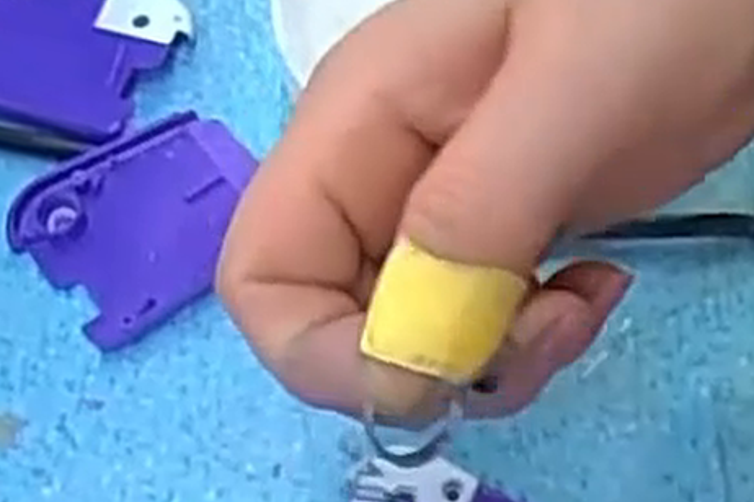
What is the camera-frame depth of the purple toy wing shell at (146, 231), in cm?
33.9
